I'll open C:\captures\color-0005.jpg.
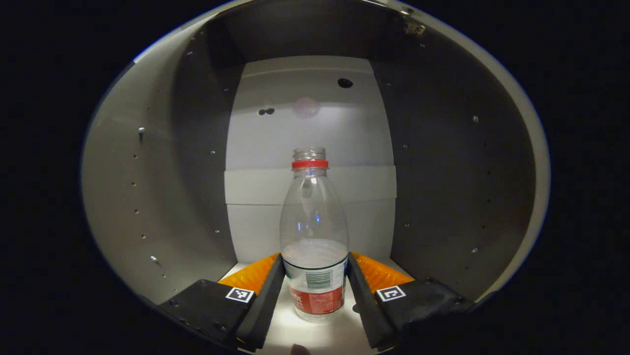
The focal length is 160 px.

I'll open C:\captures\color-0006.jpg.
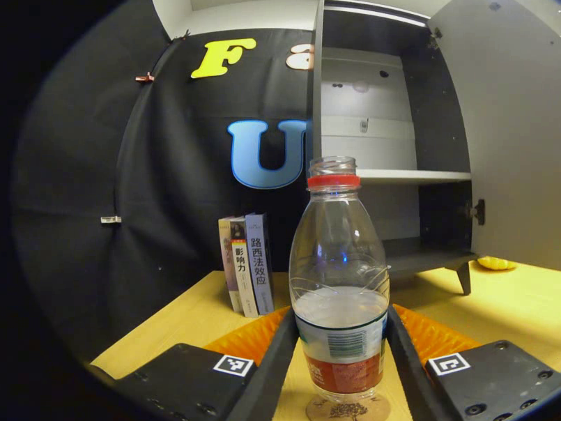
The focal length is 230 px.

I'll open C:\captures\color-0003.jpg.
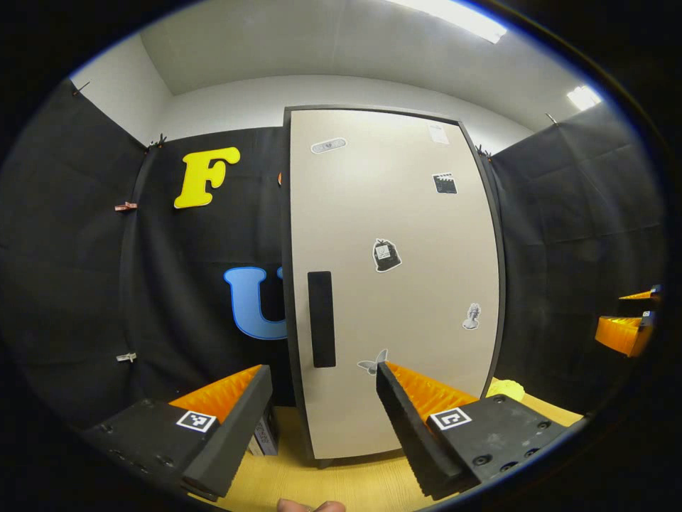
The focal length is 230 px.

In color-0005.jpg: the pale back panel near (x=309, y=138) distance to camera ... 11.9 in
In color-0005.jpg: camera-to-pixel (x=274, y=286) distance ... 3.6 in
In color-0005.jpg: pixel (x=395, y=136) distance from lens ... 11.1 in
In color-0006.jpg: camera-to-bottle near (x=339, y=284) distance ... 4.2 in
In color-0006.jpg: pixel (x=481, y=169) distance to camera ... 12.2 in
